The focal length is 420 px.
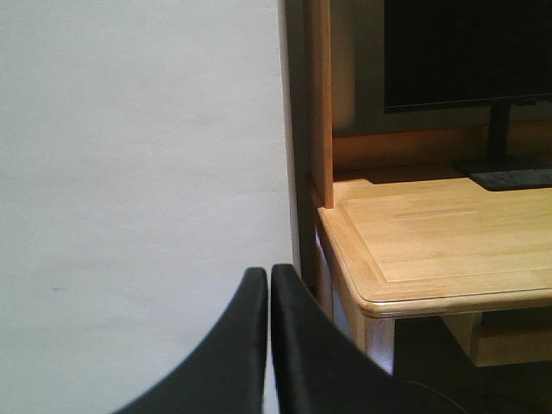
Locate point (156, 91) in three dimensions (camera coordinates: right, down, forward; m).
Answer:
(-0.185, -0.161, 0.713)

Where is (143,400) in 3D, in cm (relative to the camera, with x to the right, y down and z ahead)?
(-1.8, 3.0, 6.2)

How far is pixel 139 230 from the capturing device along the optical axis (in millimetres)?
796

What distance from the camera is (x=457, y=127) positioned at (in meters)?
0.987

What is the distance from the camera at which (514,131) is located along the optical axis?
0.991 meters

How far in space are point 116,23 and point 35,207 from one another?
359 mm

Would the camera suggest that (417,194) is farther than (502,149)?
No

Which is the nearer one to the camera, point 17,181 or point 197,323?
point 17,181

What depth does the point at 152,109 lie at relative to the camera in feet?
2.368

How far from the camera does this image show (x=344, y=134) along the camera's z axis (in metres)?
1.008

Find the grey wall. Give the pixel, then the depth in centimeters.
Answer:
(130,155), 74.8 centimeters

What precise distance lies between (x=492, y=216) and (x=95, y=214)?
680 millimetres

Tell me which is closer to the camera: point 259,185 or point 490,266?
point 490,266

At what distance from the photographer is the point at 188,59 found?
0.696 m

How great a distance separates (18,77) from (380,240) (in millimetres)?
633

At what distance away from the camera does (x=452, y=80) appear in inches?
31.92

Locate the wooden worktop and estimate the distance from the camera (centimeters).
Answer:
[431, 234], 65.1 centimeters

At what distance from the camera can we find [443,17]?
763mm

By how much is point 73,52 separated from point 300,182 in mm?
537
